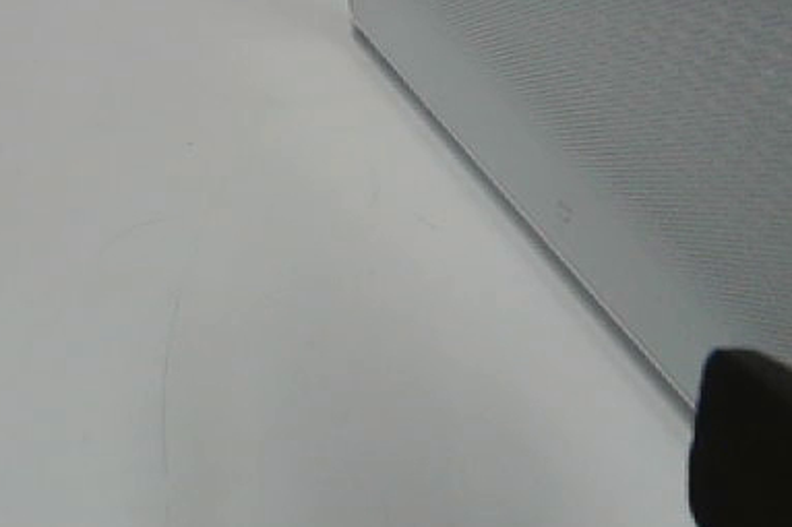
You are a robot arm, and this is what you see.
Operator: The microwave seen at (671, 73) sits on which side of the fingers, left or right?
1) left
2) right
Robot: 2
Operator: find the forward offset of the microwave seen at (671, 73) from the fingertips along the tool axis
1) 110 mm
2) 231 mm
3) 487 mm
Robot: 2
